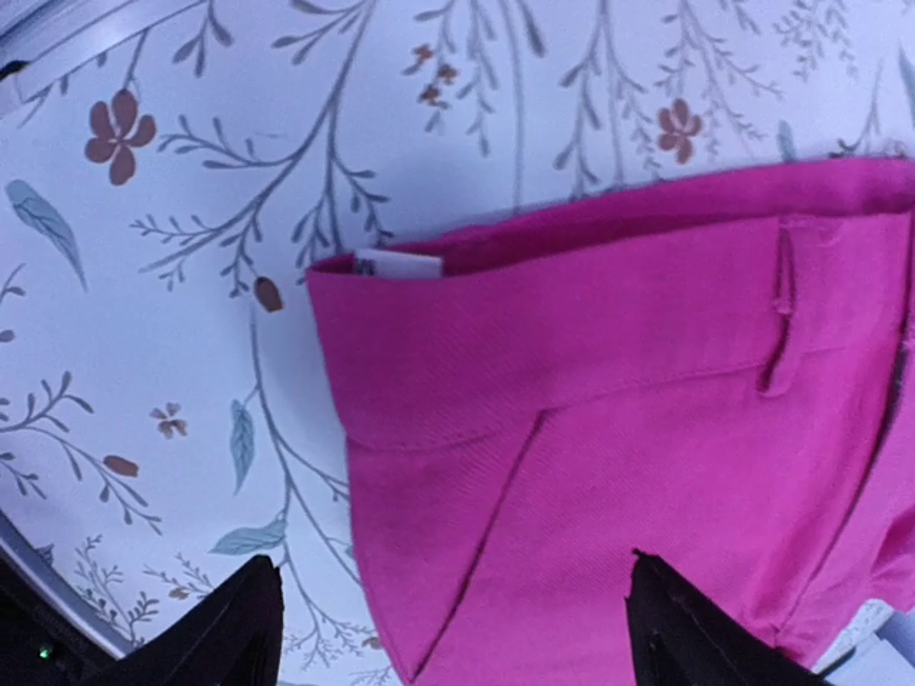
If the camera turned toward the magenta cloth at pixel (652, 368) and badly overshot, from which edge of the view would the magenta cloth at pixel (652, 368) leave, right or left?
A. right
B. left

B.

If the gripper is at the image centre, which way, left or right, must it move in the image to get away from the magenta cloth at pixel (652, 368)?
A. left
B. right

A.

